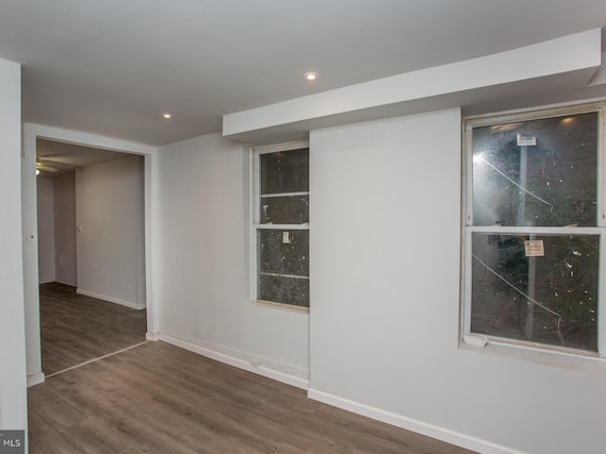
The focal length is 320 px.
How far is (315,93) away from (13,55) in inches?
74.4

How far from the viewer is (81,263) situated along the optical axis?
254 inches

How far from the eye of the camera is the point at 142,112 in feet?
8.99

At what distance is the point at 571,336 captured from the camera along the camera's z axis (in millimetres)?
2165

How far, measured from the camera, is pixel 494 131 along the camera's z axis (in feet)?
7.78

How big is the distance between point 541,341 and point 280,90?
2574mm

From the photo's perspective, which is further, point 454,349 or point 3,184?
point 454,349

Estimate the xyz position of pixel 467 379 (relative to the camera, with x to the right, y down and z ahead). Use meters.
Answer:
(1.12, 1.04, 2.21)

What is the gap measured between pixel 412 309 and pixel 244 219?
73.6 inches

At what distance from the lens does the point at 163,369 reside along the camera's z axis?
324 cm

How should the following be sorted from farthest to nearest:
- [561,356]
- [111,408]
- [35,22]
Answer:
[111,408]
[561,356]
[35,22]

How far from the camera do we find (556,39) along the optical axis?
1.70 meters

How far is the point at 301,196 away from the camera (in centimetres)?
319

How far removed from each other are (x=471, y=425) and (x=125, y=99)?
3.49 meters

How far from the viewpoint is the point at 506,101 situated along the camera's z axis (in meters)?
2.13

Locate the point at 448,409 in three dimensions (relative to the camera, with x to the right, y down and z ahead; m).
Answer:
(1.02, 1.29, 2.25)

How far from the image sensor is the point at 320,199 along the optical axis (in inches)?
108

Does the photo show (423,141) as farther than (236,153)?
No

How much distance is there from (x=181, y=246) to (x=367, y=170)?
8.34 ft

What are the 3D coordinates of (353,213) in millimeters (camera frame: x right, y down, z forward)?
(403, -113, 2583)

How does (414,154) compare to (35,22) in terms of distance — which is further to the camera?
(414,154)

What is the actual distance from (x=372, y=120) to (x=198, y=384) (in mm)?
2843

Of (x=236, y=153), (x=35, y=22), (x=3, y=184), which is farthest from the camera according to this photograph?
(x=236, y=153)
